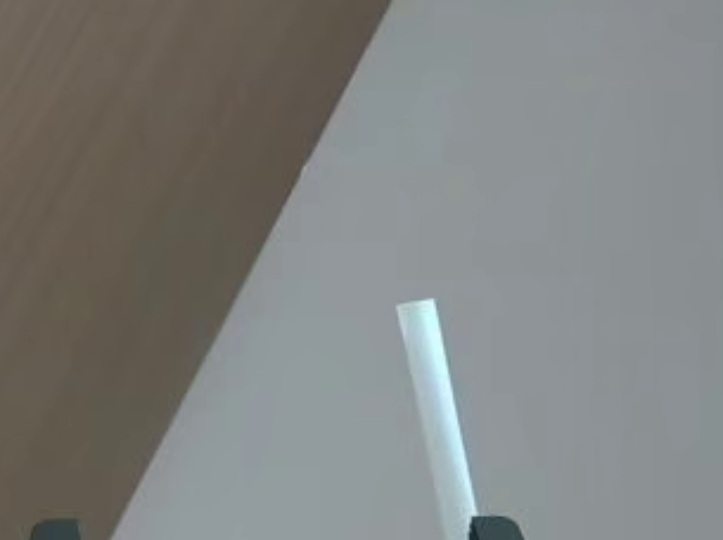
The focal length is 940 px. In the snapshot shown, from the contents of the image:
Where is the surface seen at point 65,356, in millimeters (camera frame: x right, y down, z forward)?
(-192, 56, 587)

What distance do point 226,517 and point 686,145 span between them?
1.575ft

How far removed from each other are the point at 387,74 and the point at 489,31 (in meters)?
0.094

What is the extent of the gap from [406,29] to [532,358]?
314mm

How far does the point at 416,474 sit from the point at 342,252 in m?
0.199

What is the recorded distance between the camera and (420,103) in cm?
84.1

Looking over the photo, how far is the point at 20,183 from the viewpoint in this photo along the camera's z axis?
480 millimetres

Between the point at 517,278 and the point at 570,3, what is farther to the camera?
the point at 570,3

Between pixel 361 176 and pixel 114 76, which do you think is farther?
pixel 361 176

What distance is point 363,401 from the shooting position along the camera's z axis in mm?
777

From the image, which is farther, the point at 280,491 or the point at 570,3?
the point at 570,3

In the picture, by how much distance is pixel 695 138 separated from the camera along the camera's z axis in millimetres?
794

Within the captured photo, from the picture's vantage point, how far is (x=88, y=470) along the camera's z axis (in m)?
0.682

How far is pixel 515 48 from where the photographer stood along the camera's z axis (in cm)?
84.3

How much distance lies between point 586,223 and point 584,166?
0.159 ft

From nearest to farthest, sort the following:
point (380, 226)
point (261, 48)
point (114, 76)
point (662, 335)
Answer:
point (114, 76)
point (261, 48)
point (662, 335)
point (380, 226)

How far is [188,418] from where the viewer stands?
0.789 meters

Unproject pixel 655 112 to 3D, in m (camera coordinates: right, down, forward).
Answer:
(0.235, -0.125, 0.807)

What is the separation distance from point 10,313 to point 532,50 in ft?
1.695

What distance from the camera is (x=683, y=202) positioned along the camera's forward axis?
784mm

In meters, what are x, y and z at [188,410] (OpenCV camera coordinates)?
(-0.150, 0.122, 0.790)

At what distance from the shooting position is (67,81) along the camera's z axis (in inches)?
19.15

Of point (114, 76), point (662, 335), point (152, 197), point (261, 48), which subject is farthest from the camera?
point (662, 335)
